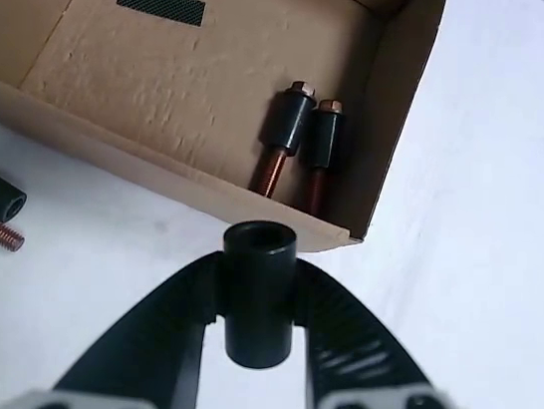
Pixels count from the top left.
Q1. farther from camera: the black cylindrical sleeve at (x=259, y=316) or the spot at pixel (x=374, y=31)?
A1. The spot at pixel (x=374, y=31)

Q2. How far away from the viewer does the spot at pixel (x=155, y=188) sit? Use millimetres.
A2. 239mm

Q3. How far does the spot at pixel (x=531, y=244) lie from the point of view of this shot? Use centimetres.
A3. 30.6cm

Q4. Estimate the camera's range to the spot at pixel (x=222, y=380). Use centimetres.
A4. 24.2cm

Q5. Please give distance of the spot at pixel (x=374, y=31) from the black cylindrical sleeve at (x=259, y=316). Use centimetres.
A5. 24.5cm

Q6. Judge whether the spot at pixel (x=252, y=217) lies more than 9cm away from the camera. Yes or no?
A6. Yes

